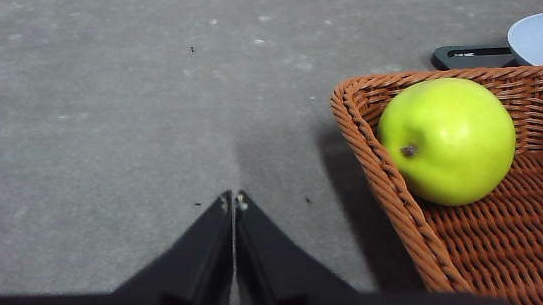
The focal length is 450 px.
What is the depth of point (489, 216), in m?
0.270
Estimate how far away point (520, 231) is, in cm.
26.1
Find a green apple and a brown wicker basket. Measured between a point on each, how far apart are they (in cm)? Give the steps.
Green apple: pixel (444, 129), depth ≈ 23.8 cm
Brown wicker basket: pixel (482, 248), depth ≈ 25.0 cm
Difference in the image plane ≈ 7.1 cm
Depth difference = 25.0 - 23.8 = 1.2 cm
Distance = sqrt(difference in the image plane^2 + depth difference^2) = sqrt(7.1^2 + 1.2^2) = 7.2 cm
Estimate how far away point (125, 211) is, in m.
0.299
